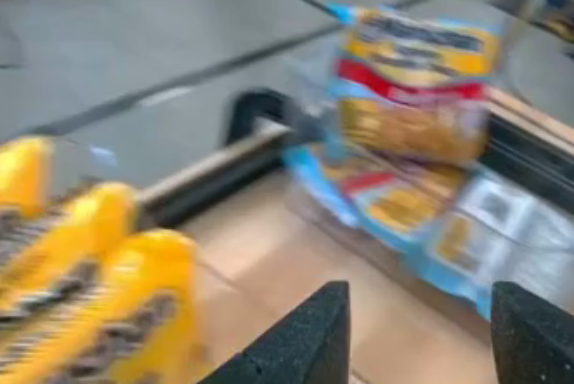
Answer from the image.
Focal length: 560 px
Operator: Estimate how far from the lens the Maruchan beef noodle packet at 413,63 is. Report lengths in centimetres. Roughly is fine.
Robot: 40 cm
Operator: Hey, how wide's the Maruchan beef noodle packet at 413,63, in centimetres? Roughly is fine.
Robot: 12 cm
